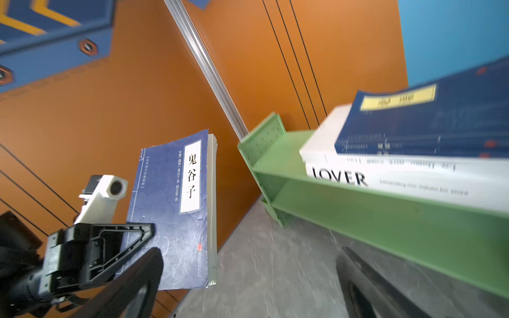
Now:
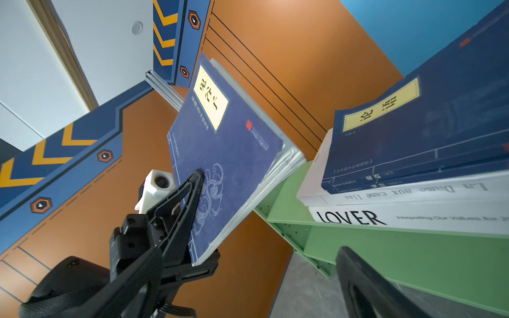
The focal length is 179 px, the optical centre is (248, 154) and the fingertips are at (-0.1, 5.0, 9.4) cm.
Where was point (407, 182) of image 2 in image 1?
[406, 155]
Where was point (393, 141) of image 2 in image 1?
[406, 126]
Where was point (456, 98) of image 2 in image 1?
[462, 107]
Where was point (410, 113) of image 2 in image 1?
[423, 109]
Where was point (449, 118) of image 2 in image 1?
[453, 119]
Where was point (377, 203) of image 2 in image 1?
[371, 168]
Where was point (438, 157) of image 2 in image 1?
[439, 142]
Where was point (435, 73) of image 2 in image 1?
[451, 86]
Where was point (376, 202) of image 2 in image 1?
[371, 167]
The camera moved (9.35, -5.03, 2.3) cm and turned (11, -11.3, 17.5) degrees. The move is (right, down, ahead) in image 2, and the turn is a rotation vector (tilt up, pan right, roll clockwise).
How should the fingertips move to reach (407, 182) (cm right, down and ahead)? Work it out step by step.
Match in image 1: (406, 155)
Lens distortion: small
Without the rotation = (406, 155) rotated by (-11, 11.3, -17.5) degrees = (477, 129)
Disparity in x = 477 - 407 = 70 px
Pixels from centre = 477 - 248 = 229 px
Depth = (focal length × move right - pixels from centre × move ahead) / disparity = (179 × 9.35 - 229 × 2.3) / 70 = (1673.65 - 526.7) / 70 = 1146.95 / 70 = 16.4 cm
Right of the camera ≈ 14.6 cm
Down from the camera ≈ 2.4 cm
From the fingertips = (right, down, depth) - fingertips = (14.6, 2.4, 16.4) - (-0.1, 5.0, 9.4) = (14.7, -2.6, 7.0) cm
Between the fingers? no
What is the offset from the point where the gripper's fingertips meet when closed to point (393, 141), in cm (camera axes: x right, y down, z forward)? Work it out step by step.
Match in image 1: (406, 126)
Lens distortion: small
Without the rotation = (406, 126) rotated by (-11, 11.3, -17.5) degrees = (458, 98)
Disparity in x = 458 - 393 = 65 px
Pixels from centre = 458 - 248 = 210 px
Depth = (focal length × move right - pixels from centre × move ahead) / disparity = (179 × 9.35 - 210 × 2.3) / 65 = (1673.65 - 483) / 65 = 1190.65 / 65 = 18.3 cm
Right of the camera = (x - centre x) × depth / focal length = (393 - 248) × 18.3 / 179 = 14.8 cm
Down from the camera = (y - centre y) × depth / focal length = (141 - 154) × 18.3 / 179 = -1.3 cm
From the fingertips = (right, down, depth) - fingertips = (14.8, -1.3, 18.3) - (-0.1, 5.0, 9.4) = (14.9, -6.3, 8.9) cm
Between the fingers? no
